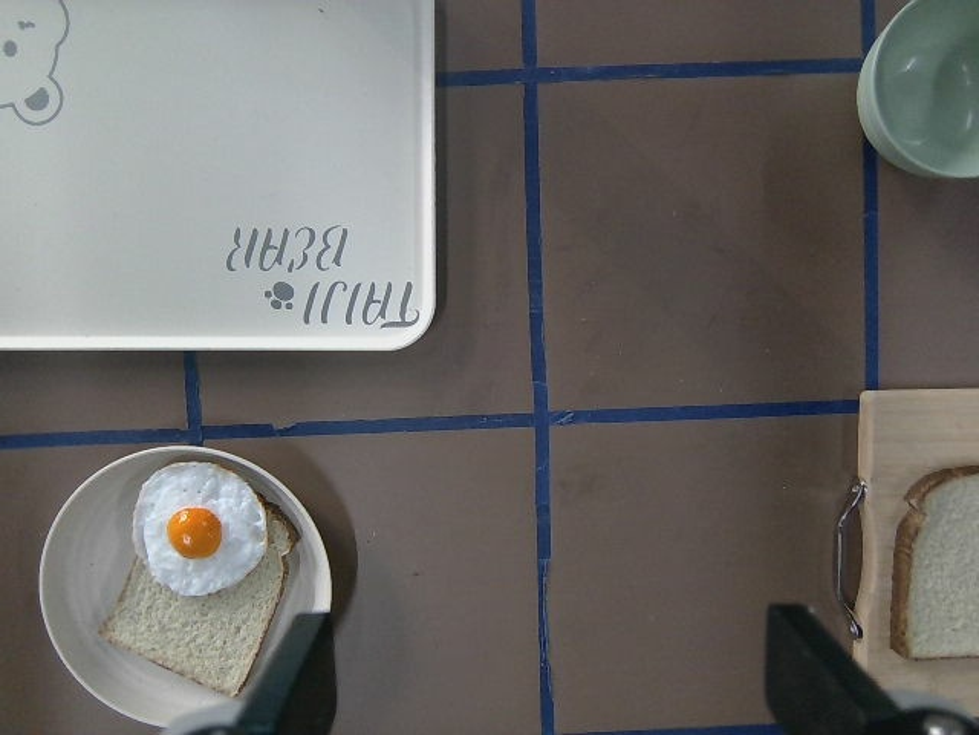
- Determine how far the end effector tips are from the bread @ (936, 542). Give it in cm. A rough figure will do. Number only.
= 44
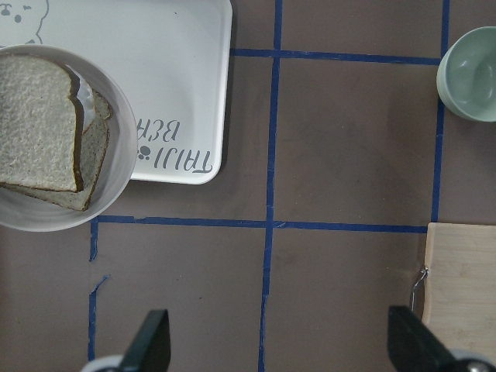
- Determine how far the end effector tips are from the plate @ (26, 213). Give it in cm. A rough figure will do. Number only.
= 31
